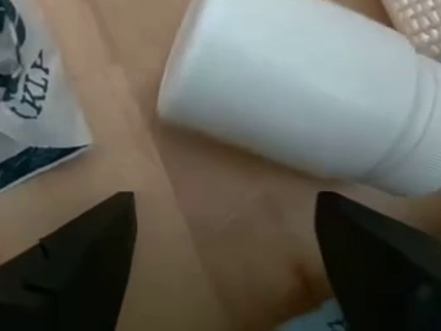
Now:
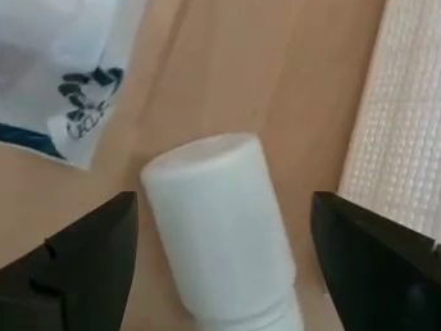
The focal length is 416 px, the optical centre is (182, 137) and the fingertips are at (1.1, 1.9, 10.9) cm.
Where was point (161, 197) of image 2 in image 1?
[202, 88]
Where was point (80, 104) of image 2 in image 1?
[7, 78]
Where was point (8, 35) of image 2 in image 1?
out of view
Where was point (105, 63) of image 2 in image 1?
out of view
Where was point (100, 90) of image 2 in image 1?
[2, 39]
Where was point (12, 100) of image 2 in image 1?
out of view
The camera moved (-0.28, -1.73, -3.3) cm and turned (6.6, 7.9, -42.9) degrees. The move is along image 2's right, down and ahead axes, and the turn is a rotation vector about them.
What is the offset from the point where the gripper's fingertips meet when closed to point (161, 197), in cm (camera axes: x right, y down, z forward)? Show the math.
Same point in image 1: (202, 88)
Lens distortion: small
With the camera's turn undone = (202, 88) rotated by (-6.6, -7.9, 42.9) degrees = (161, 138)
Shift in y = 138 - 197 = -59 px
Pixels from centre = 138 - 137 = 1 px
Depth = (focal length × move down - pixels from centre × move ahead) / shift = (416 × (-1.73) - 1 × (-3.3)) / (-59) = (-719.68 - (-3.3)) / (-59) = -716.38 / (-59) = 12.1 cm
Right of the camera = (x - centre x) × depth / focal length = (161 - 182) × 12.1 / 416 = -0.6 cm
Down from the camera = (y - centre y) × depth / focal length = (197 - 137) × 12.1 / 416 = 1.7 cm
From the fingertips = (right, down, depth) - fingertips = (-0.6, 1.7, 12.1) - (1.1, 1.9, 10.9) = (-1.7, -0.2, 1.2) cm
Between the fingers? maybe
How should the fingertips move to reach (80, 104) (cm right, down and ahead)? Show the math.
Same point in image 1: (7, 78)
Lens distortion: small
With the camera's turn undone = (7, 78) rotated by (-6.6, -7.9, 42.9) degrees = (21, -7)
Shift in y = -7 - 104 = -111 px
Pixels from centre = -7 - 137 = -144 px
Depth = (focal length × move down - pixels from centre × move ahead) / shift = (416 × (-1.73) - (-144) × (-3.3)) / (-111) = (-719.68 - 475.2) / (-111) = -1194.88 / (-111) = 10.8 cm
Right of the camera = (x - centre x) × depth / focal length = (80 - 182) × 10.8 / 416 = -2.6 cm
Down from the camera = (y - centre y) × depth / focal length = (104 - 137) × 10.8 / 416 = -0.9 cm
From the fingertips = (right, down, depth) - fingertips = (-2.6, -0.9, 10.8) - (1.1, 1.9, 10.9) = (-3.7, -2.8, -0.1) cm
Between the fingers? no
